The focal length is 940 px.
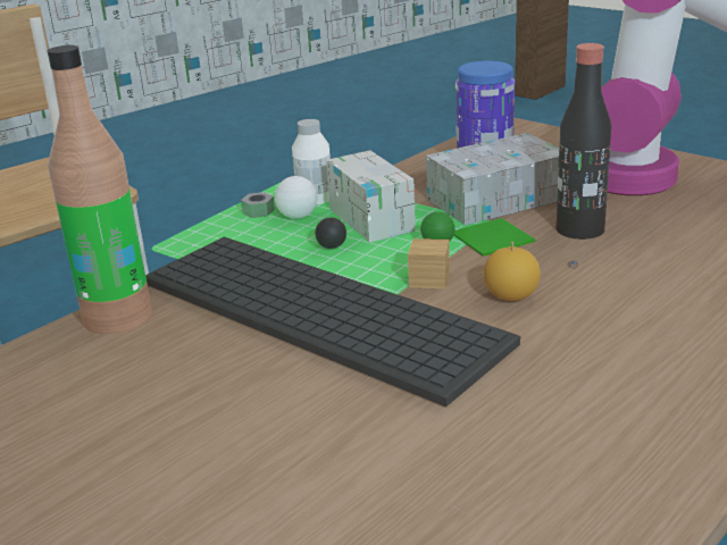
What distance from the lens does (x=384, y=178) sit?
117.3 centimetres

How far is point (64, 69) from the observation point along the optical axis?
0.904 m

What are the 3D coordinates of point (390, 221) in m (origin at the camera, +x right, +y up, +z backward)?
(0.034, 0.064, -1.179)

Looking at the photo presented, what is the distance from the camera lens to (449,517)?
731mm

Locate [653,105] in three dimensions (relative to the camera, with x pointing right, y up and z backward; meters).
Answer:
(0.372, 0.215, -1.200)

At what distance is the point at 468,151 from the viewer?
1.263m

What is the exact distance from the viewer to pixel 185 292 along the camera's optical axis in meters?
1.061

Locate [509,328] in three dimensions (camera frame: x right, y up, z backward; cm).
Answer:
(15.2, -5.9, -97.6)

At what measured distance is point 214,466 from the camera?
0.803m

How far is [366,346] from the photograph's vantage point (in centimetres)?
92.8

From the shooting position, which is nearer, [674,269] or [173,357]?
[173,357]

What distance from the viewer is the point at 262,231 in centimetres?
123.0

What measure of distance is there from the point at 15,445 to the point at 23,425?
0.101 ft

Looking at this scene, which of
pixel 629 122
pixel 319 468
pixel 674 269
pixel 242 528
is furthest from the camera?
pixel 629 122

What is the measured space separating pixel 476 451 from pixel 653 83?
0.637m

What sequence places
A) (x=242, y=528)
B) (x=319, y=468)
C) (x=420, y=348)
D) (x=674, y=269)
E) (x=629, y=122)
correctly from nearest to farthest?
1. (x=242, y=528)
2. (x=319, y=468)
3. (x=420, y=348)
4. (x=674, y=269)
5. (x=629, y=122)

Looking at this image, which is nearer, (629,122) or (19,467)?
(19,467)

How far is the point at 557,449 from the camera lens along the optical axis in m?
0.797

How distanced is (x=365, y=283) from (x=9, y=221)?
4.257ft

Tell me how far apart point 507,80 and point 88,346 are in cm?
67.2

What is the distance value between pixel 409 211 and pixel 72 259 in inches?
16.59

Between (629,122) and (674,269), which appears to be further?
(629,122)

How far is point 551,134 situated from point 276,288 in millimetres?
648
